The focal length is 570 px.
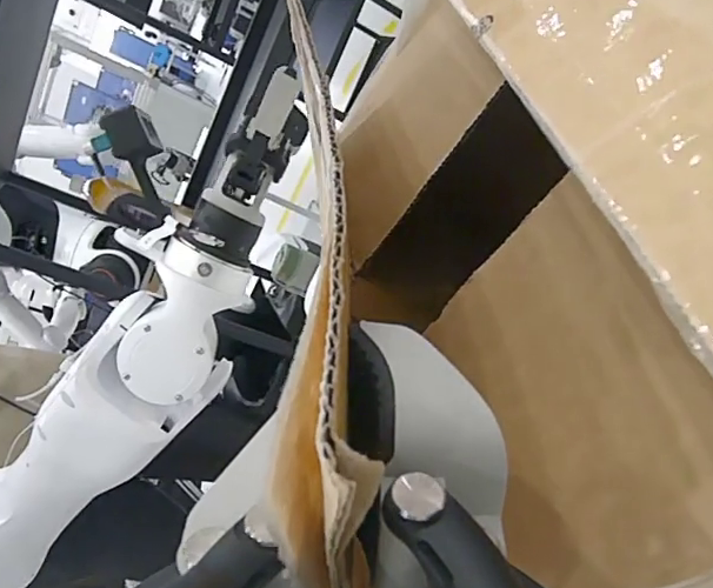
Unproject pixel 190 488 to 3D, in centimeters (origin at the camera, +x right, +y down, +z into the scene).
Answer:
(-27.9, 32.8, 90.6)

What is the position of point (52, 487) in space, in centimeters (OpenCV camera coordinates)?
(-28.9, 18.6, 51.6)

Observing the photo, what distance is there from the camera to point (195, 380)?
456mm

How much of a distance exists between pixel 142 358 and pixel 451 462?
0.399 meters

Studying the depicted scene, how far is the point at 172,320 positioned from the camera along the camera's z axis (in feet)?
1.465

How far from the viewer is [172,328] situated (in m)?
0.447

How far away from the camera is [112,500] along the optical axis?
2.725ft

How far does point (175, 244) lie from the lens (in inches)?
17.79

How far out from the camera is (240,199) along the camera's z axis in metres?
0.455

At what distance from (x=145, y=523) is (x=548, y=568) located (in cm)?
86.3

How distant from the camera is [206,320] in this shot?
45.8cm

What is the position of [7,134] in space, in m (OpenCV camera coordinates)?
(-0.545, -0.239, 0.885)

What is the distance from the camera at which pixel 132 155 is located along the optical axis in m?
0.453

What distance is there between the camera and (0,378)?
84.1 cm
